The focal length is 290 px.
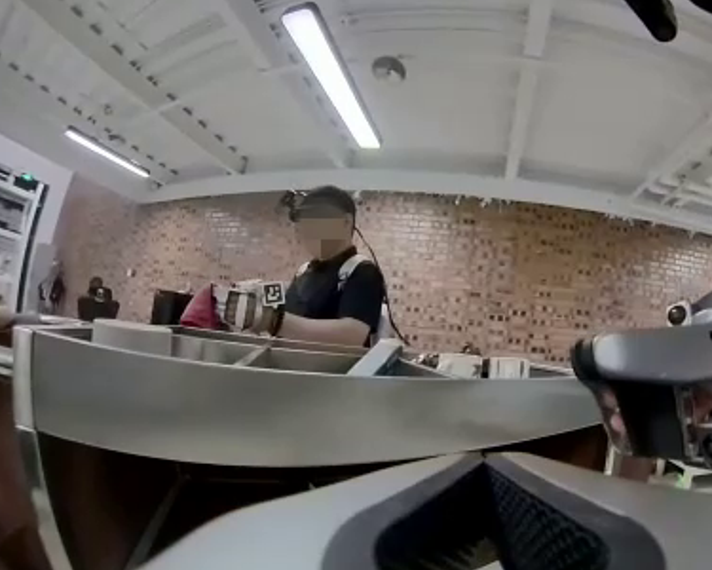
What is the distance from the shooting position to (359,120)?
1.828 meters

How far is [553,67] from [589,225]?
1.383m

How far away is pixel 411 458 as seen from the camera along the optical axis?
24.1 cm

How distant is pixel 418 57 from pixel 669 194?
220.0 cm

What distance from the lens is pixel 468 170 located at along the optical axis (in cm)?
234.2

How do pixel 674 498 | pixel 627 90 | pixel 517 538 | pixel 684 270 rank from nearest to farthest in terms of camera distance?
pixel 674 498 → pixel 517 538 → pixel 627 90 → pixel 684 270

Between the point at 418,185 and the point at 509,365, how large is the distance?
2.290 metres

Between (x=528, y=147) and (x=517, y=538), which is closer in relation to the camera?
(x=517, y=538)

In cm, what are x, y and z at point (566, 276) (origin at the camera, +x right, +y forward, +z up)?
(165.7, 187.5, 10.7)

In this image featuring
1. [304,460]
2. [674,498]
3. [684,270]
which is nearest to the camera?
[674,498]

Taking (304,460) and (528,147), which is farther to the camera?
(528,147)

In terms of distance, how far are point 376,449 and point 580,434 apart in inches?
15.24

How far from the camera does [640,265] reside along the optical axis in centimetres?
161.3

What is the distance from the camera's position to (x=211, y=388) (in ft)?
0.698

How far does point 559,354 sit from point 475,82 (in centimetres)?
209.8

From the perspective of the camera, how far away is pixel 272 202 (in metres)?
2.941

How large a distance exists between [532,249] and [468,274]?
1.928ft

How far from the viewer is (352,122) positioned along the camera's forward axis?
186.4 centimetres

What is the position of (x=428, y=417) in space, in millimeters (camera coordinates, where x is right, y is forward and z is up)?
(61, 246, -124)

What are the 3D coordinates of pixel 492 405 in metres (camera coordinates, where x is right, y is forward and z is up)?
(0.138, 0.261, -0.129)

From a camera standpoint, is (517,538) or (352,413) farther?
(352,413)

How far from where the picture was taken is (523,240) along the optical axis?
2071mm

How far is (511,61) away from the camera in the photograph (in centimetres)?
121.1
